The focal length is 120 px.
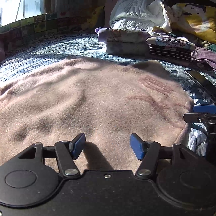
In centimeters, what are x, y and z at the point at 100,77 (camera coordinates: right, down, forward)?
(-1.8, -7.4, 29.1)

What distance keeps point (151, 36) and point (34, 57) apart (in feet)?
2.131

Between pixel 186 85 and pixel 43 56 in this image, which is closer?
pixel 186 85

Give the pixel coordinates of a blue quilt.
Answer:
(44, 49)

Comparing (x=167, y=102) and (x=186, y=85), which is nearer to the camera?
(x=167, y=102)

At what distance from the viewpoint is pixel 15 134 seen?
15.5 cm

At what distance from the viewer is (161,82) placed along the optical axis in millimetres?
259

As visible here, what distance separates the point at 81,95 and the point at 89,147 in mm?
111

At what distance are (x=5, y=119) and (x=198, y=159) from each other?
281mm

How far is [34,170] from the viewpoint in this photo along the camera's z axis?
55 mm

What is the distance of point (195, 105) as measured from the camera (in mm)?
196

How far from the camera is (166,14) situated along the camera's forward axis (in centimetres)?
54.7

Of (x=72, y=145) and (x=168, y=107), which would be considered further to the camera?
(x=168, y=107)

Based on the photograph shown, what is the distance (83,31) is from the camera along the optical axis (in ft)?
5.000

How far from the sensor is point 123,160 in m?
0.138

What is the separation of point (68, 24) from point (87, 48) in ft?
4.286

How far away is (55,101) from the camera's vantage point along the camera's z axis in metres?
0.222

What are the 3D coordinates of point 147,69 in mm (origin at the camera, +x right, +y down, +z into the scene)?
(106, -104, 314)
